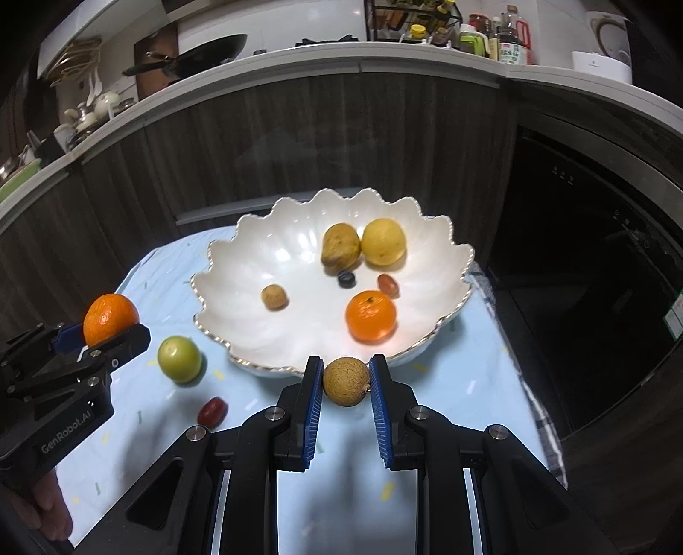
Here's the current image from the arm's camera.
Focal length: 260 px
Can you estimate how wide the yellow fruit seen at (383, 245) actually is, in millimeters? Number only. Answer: 51
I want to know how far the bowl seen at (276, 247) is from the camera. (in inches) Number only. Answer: 13.4
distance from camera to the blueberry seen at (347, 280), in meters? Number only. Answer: 0.291
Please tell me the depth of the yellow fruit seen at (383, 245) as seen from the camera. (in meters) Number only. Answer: 0.287
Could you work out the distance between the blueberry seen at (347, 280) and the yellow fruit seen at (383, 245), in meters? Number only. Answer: 0.056
